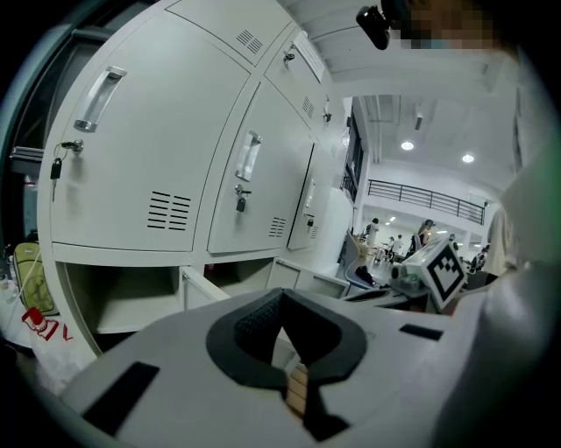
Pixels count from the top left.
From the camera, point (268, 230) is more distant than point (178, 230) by 0.178 metres.
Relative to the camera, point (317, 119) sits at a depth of 0.447 metres.
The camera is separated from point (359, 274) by 1.045 metres.
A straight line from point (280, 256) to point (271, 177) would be 0.276 metres long.
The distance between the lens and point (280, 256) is 0.466 metres.
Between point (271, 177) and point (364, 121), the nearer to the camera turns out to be point (271, 177).
